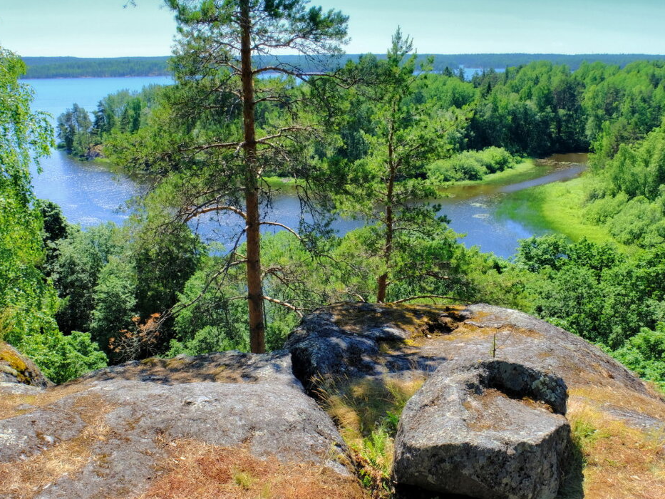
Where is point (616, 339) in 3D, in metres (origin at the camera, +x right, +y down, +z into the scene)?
(10.96, 3.48, 19.70)

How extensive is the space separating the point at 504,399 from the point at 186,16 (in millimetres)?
7856

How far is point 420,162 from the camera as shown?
1475cm

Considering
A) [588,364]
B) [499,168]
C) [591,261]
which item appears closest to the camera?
[588,364]

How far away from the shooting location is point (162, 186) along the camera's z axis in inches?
395

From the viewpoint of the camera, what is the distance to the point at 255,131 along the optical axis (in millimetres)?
10883

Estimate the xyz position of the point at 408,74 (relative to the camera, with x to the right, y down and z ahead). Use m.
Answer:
(1.93, -4.44, 13.00)

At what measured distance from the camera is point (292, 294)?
1249 cm

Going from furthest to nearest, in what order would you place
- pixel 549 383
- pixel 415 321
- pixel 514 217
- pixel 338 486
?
pixel 514 217 → pixel 415 321 → pixel 549 383 → pixel 338 486

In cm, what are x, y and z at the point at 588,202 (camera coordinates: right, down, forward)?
(2775, -514, 5550)

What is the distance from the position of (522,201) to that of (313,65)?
5071 centimetres

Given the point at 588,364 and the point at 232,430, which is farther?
the point at 588,364

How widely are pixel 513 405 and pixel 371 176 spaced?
652 centimetres

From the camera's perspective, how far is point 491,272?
16.6 metres

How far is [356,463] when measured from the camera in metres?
5.72

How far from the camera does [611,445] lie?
19.7ft

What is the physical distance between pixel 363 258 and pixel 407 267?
2384 mm

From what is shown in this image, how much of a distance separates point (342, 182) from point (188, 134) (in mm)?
3220

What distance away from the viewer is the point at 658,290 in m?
21.6

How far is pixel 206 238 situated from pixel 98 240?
22.8m

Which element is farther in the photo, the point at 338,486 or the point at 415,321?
the point at 415,321

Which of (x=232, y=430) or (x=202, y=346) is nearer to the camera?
(x=232, y=430)

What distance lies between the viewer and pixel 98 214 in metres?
50.1
